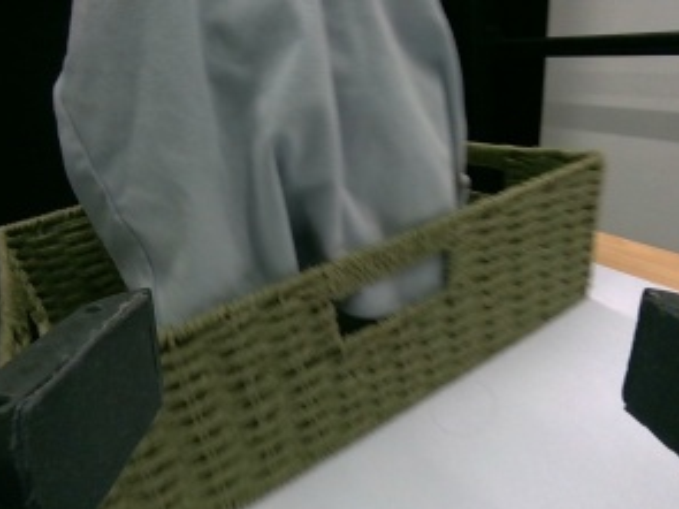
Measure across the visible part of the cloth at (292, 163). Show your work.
Actual size ~ 21.3 cm
Edge pixels: (65, 163), (463, 163)
Apparent size = 463 - 65 = 398 px
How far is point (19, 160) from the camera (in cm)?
73.6
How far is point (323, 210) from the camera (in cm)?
25.9
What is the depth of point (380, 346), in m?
0.29
